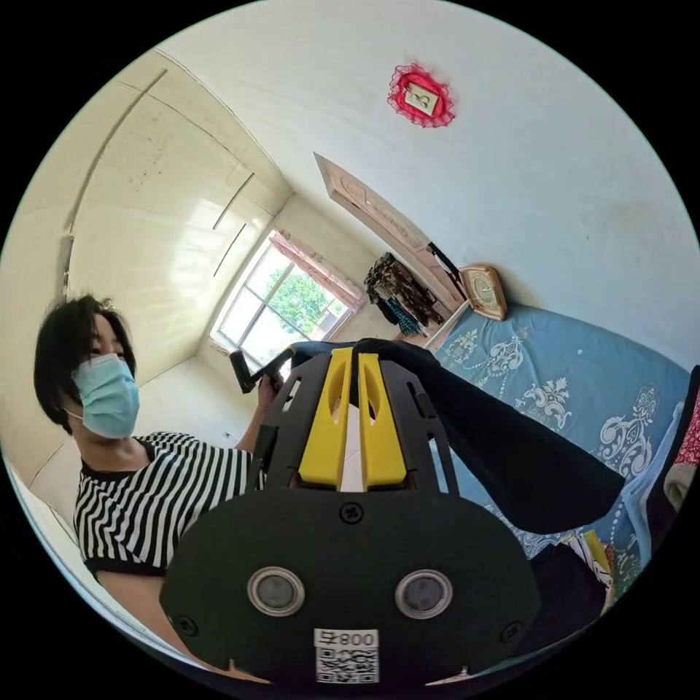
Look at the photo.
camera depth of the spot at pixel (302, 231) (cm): 264.4
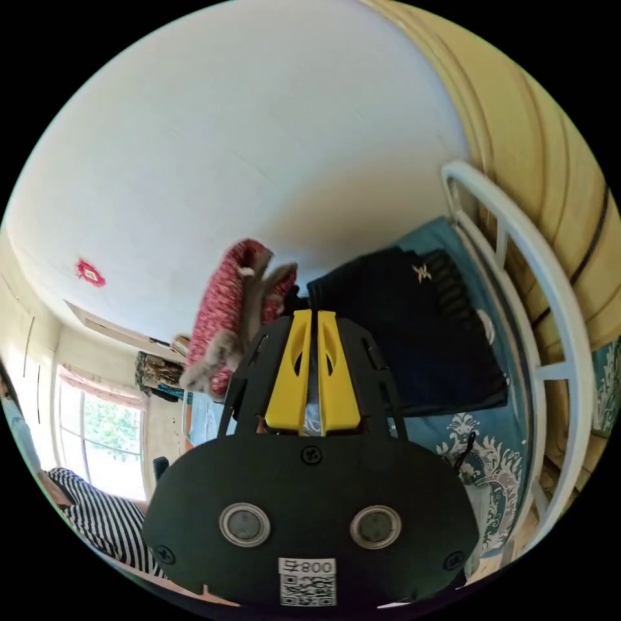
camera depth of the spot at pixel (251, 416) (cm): 6.0
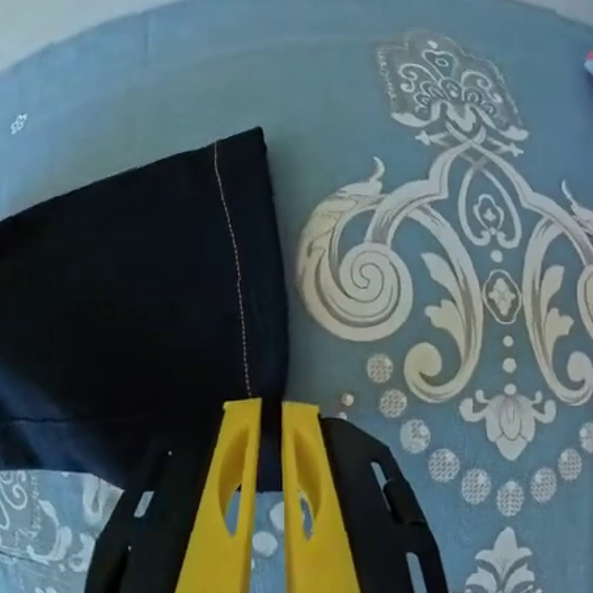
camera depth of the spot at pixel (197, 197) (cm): 19.1
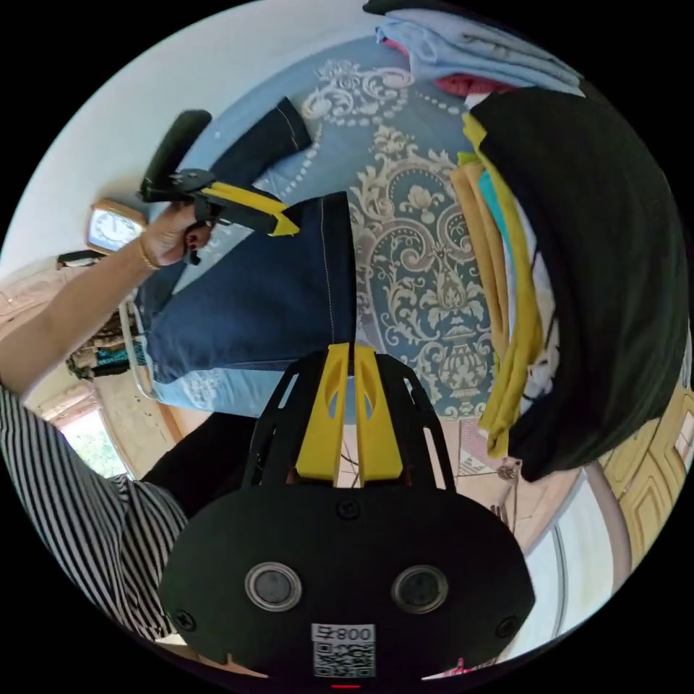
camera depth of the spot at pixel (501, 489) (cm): 68.7
